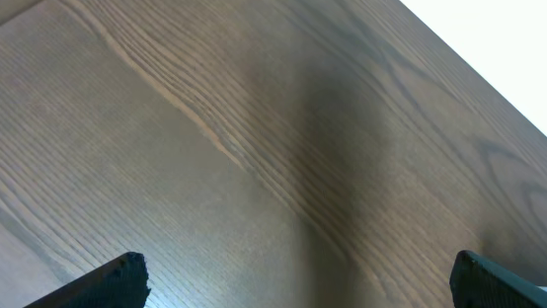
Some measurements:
Of pixel <395, 32> and pixel <104, 165>, which is a longer way from the camera? Pixel <395, 32>
Pixel <46, 245> is it farther from camera than pixel <355, 126>? Return a boolean. False
Depth estimate for pixel <272, 195>, please. 36.6 cm
Checking: how far is pixel <129, 140> from my camera right now? 35.4 cm
